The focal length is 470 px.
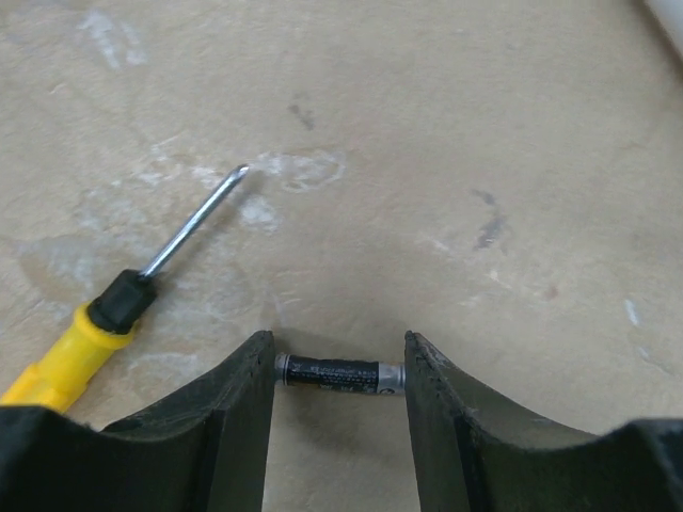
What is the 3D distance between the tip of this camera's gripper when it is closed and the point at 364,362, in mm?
11

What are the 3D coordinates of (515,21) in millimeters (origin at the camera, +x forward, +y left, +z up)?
(144, -55, 73)

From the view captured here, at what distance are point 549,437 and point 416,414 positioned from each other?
0.06m

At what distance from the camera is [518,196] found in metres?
0.15

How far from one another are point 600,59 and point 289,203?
0.354 feet

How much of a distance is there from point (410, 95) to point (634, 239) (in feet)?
0.28

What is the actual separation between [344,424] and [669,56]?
0.516 feet

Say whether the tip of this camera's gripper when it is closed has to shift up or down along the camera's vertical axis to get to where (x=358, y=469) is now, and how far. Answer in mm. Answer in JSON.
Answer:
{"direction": "down", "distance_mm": 45}

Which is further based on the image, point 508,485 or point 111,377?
point 111,377

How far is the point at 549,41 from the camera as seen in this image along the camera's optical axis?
0.14 metres

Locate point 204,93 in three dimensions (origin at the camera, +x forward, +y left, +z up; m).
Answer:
(0.151, 0.044, 0.053)

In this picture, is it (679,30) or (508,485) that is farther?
(679,30)

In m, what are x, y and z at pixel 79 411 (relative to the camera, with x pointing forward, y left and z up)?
(0.160, 0.091, -0.054)

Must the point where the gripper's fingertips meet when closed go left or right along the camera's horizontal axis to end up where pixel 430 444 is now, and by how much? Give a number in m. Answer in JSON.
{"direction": "right", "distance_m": 0.020}

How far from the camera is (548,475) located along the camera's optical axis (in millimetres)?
45

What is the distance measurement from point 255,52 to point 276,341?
0.09 meters

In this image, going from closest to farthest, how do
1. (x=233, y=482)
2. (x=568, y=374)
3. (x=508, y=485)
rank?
(x=508, y=485)
(x=233, y=482)
(x=568, y=374)

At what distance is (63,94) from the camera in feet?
0.50

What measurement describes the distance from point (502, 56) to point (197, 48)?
9.7 centimetres

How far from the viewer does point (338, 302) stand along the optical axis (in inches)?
6.03

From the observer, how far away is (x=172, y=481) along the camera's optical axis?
56 millimetres

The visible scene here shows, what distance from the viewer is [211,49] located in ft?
0.49

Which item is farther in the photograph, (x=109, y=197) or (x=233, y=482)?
(x=109, y=197)

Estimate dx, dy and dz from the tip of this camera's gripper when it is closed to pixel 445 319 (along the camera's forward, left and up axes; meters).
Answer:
(0.004, -0.034, 0.007)

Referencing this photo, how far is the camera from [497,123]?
0.15 metres

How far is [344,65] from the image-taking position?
5.82 inches

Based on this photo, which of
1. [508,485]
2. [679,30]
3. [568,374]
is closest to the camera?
[508,485]
